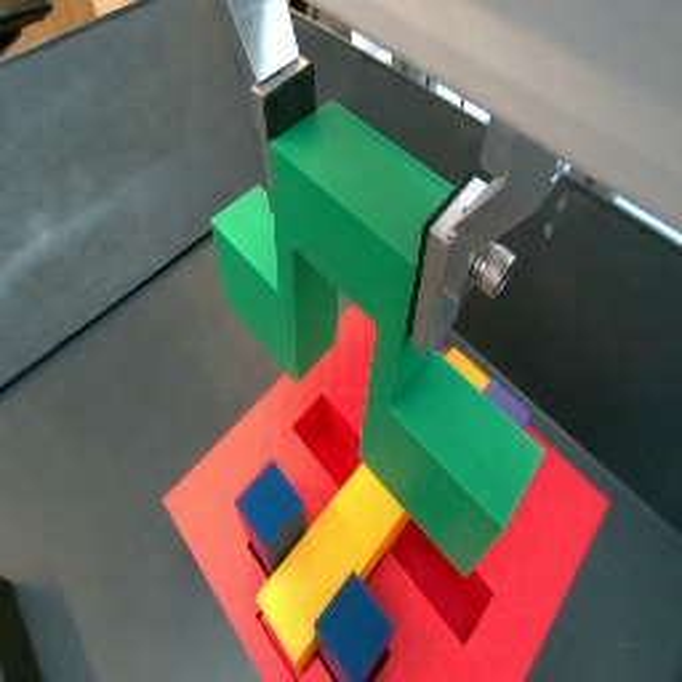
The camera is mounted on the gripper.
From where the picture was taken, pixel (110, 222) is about 456 mm away.
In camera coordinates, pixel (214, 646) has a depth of 306 mm.
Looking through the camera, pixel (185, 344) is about 435 mm away.
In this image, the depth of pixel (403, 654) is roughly 255 mm.
